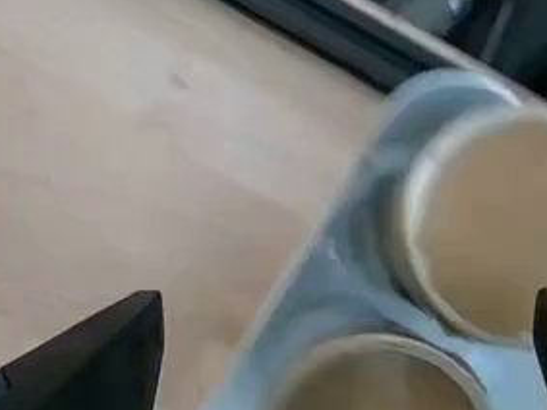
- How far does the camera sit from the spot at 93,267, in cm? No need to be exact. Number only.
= 26
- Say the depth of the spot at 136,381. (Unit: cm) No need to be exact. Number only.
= 9
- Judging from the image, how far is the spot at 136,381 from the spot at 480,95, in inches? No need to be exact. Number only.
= 5
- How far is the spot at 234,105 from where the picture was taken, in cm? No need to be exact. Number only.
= 26
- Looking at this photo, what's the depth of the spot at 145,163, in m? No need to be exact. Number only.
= 0.26
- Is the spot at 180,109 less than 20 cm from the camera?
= No
